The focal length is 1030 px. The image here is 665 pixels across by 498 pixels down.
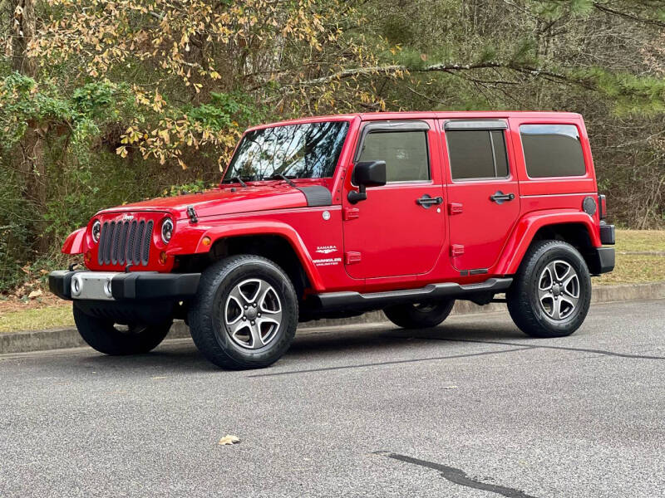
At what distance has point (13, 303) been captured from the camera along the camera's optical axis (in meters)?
13.4

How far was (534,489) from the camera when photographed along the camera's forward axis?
4469 mm

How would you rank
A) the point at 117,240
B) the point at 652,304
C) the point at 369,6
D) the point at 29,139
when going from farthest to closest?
the point at 369,6
the point at 29,139
the point at 652,304
the point at 117,240

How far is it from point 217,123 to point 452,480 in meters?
10.3

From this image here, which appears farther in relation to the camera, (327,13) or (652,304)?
(327,13)

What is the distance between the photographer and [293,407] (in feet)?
20.9

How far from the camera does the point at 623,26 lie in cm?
2839

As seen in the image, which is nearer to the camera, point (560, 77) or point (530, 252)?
point (530, 252)

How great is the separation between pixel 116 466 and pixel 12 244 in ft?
36.6

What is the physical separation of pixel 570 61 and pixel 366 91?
543cm

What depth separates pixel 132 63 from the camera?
15.8 m

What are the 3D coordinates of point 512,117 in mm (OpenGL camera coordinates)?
(1686, 1234, -9695)

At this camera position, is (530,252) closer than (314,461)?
No

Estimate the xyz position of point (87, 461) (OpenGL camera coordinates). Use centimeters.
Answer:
(-121, -105, -511)

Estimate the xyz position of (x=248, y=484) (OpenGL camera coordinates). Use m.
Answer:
(-0.37, -1.05, -4.63)

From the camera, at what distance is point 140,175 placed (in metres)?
16.5

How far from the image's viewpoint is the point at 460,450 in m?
5.18

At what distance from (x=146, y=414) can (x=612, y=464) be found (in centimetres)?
280

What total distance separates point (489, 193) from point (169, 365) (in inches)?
126

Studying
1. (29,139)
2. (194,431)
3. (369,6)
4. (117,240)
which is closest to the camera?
(194,431)

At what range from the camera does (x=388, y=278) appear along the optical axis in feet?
28.7

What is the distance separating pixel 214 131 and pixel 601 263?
6271 mm

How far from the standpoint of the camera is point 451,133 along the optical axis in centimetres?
926
